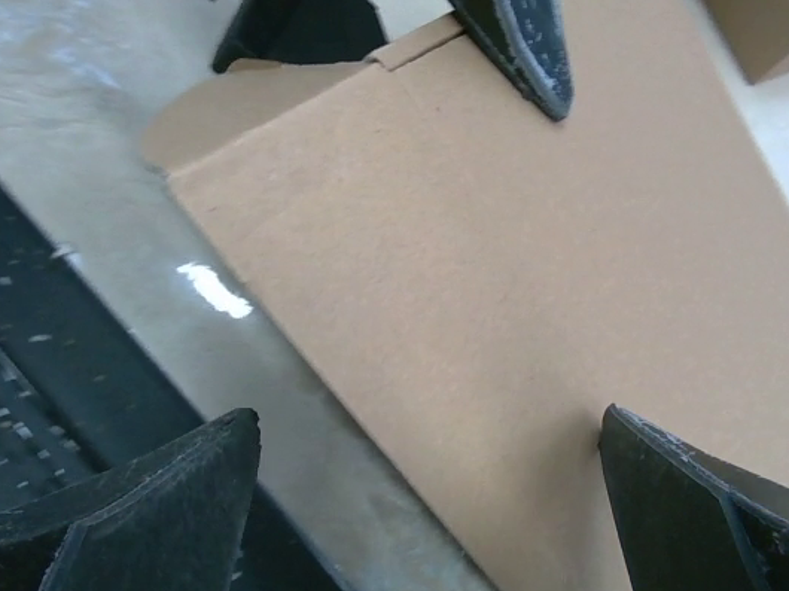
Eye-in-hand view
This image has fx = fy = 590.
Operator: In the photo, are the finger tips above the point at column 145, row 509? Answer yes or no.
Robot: Yes.
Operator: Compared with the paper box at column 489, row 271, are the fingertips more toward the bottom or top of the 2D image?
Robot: The fingertips are nearer the bottom of the 2D image than the paper box at column 489, row 271.
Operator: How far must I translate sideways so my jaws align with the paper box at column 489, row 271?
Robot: That's 1.5cm right.
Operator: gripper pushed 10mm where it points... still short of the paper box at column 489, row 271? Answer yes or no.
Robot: Yes
